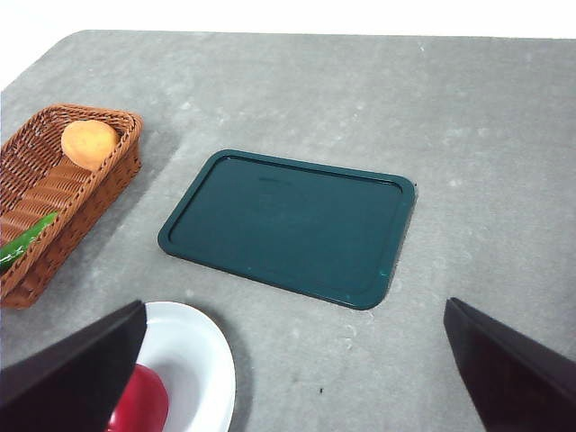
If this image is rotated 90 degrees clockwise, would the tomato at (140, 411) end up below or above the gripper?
above

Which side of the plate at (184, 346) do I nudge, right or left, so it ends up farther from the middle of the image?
right

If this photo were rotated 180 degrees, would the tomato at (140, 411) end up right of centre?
yes

